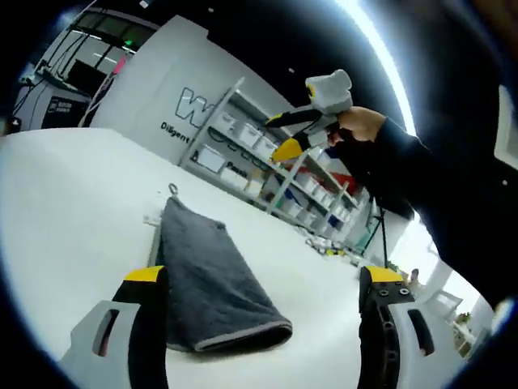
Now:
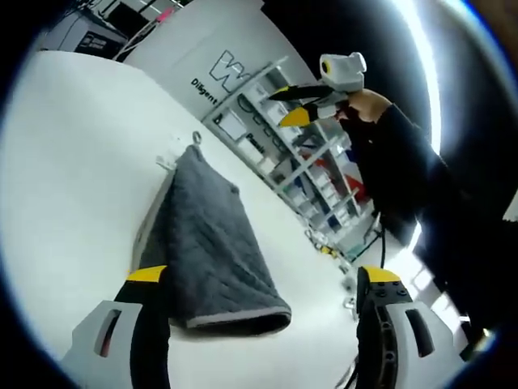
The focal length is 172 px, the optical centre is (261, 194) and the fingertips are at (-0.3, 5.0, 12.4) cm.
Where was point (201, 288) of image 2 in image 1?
[200, 319]
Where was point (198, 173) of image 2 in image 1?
[182, 222]
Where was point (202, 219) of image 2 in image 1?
[192, 263]
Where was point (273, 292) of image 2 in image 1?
[270, 311]
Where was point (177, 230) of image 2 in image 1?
[172, 278]
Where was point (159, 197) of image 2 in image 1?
[153, 253]
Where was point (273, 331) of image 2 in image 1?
[277, 343]
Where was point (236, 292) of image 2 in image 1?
[232, 316]
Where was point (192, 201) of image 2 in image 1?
[180, 250]
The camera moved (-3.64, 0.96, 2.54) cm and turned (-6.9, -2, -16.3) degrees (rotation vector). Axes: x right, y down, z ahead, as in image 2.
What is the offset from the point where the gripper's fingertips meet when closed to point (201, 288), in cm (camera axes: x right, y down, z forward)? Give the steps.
Match in image 1: (200, 319)
Lens distortion: too large to triangulate
Depth ≈ 11.4 cm
Right of the camera ≈ -4.7 cm
Down from the camera ≈ 7.4 cm
From the fingertips = (right, down, depth) − fingertips = (-4.7, 7.4, 11.4) − (-0.3, 5.0, 12.4) = (-4.4, 2.4, -1.0) cm
Between the fingers? no
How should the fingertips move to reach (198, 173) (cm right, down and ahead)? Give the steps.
Match in image 1: (182, 222)
Lens distortion: too large to triangulate
Depth ≈ 28.7 cm
Right of the camera ≈ -11.1 cm
Down from the camera ≈ -3.6 cm
From the fingertips = (right, down, depth) − fingertips = (-11.1, -3.6, 28.7) − (-0.3, 5.0, 12.4) = (-10.8, -8.6, 16.3) cm
Between the fingers? no
